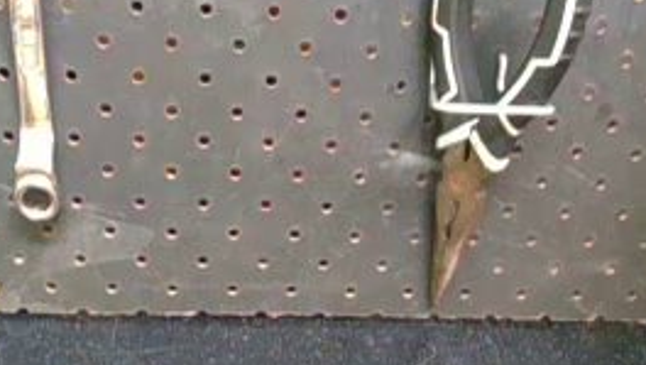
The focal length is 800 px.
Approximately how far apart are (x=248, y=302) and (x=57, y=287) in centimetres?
8.3

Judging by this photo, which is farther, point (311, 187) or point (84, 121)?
point (311, 187)

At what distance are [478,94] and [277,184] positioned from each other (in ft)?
0.288

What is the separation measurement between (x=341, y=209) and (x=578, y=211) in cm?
10.3

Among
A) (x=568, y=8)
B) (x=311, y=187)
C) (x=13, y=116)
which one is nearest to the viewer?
(x=568, y=8)

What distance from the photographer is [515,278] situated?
0.357m

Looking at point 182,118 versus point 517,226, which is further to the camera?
point 517,226

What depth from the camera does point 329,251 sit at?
0.342 meters

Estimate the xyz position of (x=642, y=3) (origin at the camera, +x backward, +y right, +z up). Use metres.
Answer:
(-0.326, 0.124, 0.069)

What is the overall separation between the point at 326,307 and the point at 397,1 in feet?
0.435

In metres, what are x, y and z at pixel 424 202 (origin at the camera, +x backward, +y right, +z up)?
(-0.341, 0.042, -0.009)

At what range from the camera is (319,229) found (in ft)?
1.110

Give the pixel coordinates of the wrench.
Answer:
[15, 15]

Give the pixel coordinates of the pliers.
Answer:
(493, 91)

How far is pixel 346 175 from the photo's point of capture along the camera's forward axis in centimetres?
33.3

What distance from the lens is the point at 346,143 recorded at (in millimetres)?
328

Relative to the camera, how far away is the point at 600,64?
33.1 cm

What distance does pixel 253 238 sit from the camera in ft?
1.104

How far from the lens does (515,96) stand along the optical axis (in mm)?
291
